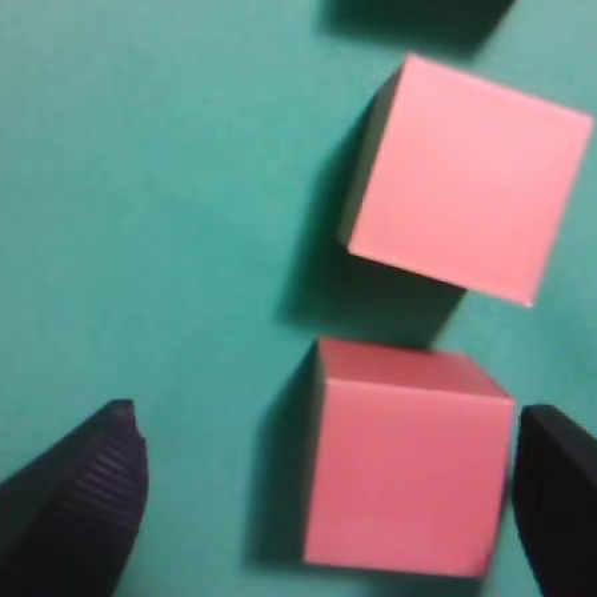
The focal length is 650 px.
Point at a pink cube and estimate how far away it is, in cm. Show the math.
Position in the image: (412, 423)
Opposite edges: (399, 571), (418, 350)
Size in the image = sqrt((418 - 399)^2 + (571 - 350)^2) = 222 px
True size ≈ 3.8 cm
Distance = focal length * true size / size in the image = 650 * 3.8 / 222 = 11.1 cm
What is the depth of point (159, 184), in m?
0.125
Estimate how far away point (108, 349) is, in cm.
12.8
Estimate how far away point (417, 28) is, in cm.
12.5
